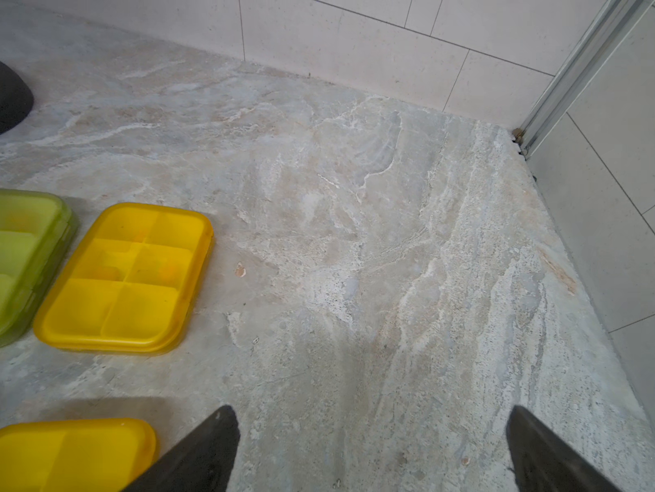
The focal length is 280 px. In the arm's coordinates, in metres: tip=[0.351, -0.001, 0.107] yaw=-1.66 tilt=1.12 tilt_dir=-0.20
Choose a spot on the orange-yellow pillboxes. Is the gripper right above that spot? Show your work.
Orange-yellow pillboxes: at (126, 278)
Going straight down, the gripper lands at: (331, 448)
Offset right in the image ≈ -0.142 m
Offset up in the image ≈ 0.080 m
Image right, in the arm's axes = (cos(yaw), sin(yaw)) = (cos(-1.66), sin(-1.66)) = (-0.089, -0.996)
Image up, in the arm's axes = (-sin(yaw), cos(yaw)) = (0.996, -0.089)
Move = offset right × image right + offset up × image up = -0.142 × (-0.089, -0.996) + 0.080 × (0.996, -0.089) = (0.092, 0.134) m
Goal = tip + move = (0.351, -0.001) + (0.092, 0.134) = (0.443, 0.133) m
Length of the move = √(0.092² + 0.134²) = 0.163 m
Lined up (within 0.02 m)? 0.163 ≥ 0.02, so no
